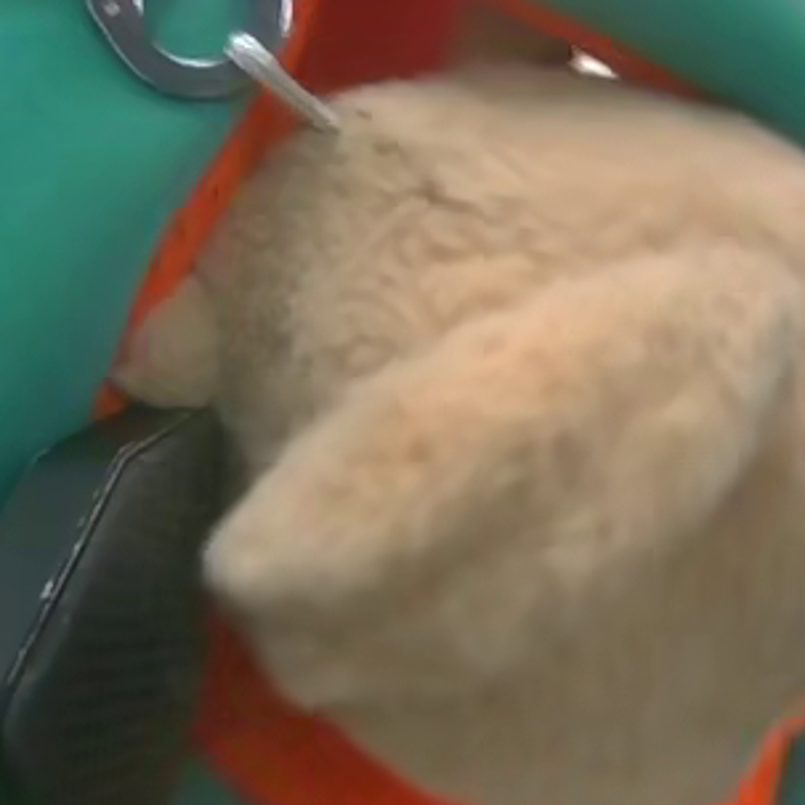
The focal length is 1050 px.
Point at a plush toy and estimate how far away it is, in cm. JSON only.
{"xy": [593, 386], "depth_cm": 6.9}
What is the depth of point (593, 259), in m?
0.080
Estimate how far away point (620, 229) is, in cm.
8.1
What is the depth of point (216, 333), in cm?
8.6
